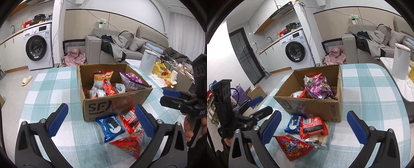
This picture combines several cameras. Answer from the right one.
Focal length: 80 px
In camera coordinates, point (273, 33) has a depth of 2.122 meters.
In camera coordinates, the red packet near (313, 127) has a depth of 0.191 meters.
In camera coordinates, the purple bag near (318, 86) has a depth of 0.185 meters.
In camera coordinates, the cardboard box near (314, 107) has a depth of 0.193 meters.
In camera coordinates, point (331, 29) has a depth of 2.007 meters.
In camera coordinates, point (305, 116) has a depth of 0.259 meters.
